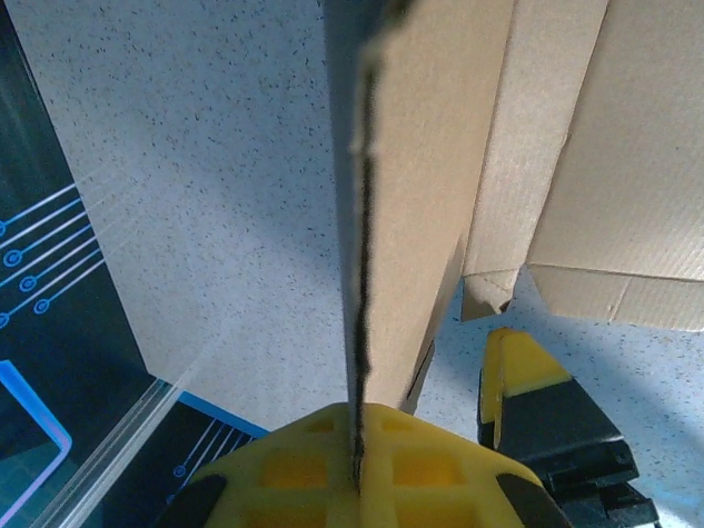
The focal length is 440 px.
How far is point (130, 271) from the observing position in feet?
1.712

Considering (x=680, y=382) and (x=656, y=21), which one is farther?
(x=680, y=382)

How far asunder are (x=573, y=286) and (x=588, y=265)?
18 mm

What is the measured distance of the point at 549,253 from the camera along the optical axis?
0.837 ft

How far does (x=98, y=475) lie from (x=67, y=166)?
1.532 ft

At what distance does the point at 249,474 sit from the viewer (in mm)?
64

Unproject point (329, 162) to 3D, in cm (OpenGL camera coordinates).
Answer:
(-1.6, 7.1, -30.8)

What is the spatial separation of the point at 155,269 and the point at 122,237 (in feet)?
0.159

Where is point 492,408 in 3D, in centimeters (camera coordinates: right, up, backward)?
(8.8, -9.1, -27.0)

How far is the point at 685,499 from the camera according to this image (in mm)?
393

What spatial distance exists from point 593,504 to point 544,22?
214 millimetres

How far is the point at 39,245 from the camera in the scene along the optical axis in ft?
1.440

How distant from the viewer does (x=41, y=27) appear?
1.096ft

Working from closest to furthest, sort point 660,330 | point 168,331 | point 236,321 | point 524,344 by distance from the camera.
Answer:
point 524,344 → point 660,330 → point 236,321 → point 168,331

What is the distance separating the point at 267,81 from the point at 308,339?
0.268 metres

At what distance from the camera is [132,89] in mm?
339

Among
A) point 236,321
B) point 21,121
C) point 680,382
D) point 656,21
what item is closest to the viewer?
point 656,21

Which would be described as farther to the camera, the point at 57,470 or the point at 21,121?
the point at 57,470

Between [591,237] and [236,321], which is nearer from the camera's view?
[591,237]

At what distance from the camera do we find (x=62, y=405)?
1.816 feet

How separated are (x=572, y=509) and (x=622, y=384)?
0.562ft

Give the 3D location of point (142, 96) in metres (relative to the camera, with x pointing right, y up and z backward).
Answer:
(-0.163, 0.131, -0.339)

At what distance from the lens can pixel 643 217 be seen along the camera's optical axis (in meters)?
0.226
